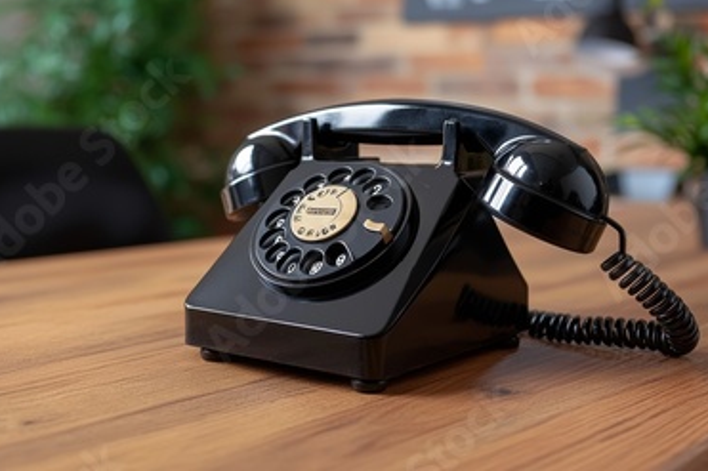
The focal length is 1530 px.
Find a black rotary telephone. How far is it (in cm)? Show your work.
Pixel: (407, 243)
Edges: (216, 262), (624, 239)
Size in pixels = √((624 - 216)² + (262 - 239)²) = 409 px
Physical size ≈ 22.2 cm
Distance from the camera = focal length · physical size / size in pixels = 1530 · 22.2 / 409 = 83.0 cm
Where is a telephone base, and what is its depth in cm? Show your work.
Pixel: (376, 300)
Edges: (186, 334), (514, 266)
Size in pixels = √((514 - 186)² + (334 - 266)²) = 335 px
Physical size ≈ 17.7 cm
Distance from the camera = focal length · physical size / size in pixels = 1530 · 17.7 / 335 = 80.8 cm
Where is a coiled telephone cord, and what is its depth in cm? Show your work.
Pixel: (626, 330)
Edges: (529, 317), (689, 311)
Size in pixels = √((689 - 529)² + (317 - 311)²) = 160 px
Physical size ≈ 9.1 cm
Distance from the camera = focal length · physical size / size in pixels = 1530 · 9.1 / 160 = 87.0 cm
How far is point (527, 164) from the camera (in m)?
0.83
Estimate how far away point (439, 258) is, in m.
0.81
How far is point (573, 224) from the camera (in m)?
0.83
